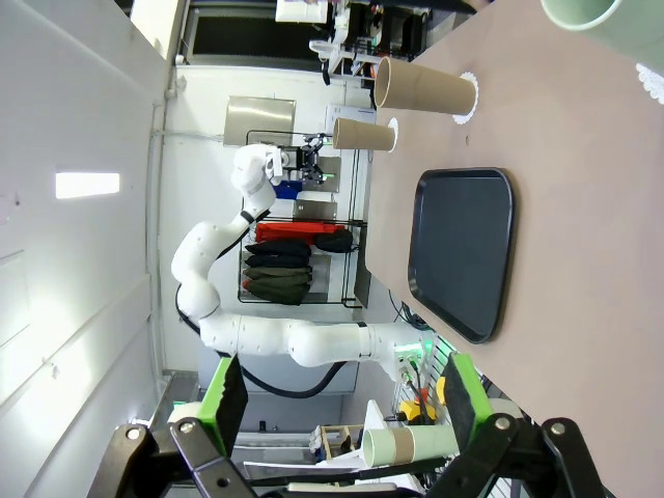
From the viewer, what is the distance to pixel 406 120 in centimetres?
87.9

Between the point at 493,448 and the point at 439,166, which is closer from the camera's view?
the point at 493,448

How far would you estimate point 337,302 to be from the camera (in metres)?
4.526

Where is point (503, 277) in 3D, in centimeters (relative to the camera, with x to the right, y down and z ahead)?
(23.1, 2.2, 47.8)

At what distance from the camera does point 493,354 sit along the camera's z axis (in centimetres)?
50.3

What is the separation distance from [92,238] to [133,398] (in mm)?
1866

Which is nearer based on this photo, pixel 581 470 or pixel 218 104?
pixel 581 470

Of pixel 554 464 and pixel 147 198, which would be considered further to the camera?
pixel 147 198

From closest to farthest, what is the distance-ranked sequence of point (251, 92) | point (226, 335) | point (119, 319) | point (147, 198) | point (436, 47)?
point (436, 47) < point (226, 335) < point (119, 319) < point (147, 198) < point (251, 92)

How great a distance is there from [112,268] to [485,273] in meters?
3.303

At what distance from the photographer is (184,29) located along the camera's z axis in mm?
3767

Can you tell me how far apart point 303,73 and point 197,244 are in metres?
3.774

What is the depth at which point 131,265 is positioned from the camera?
3.430 metres

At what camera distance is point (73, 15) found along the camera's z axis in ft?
5.341

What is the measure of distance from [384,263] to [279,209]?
3.412 meters

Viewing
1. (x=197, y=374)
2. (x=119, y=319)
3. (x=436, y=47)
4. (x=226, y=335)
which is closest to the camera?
(x=436, y=47)

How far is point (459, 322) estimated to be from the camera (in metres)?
0.603

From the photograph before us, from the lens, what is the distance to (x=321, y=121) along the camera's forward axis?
13.741ft

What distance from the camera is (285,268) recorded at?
415.8 cm

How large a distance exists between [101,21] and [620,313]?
326.3 cm

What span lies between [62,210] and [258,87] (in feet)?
9.041

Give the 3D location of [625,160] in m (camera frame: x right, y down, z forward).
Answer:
(0.283, -0.098, 0.278)

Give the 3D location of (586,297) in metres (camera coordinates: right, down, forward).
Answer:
(0.267, 0.038, 0.334)
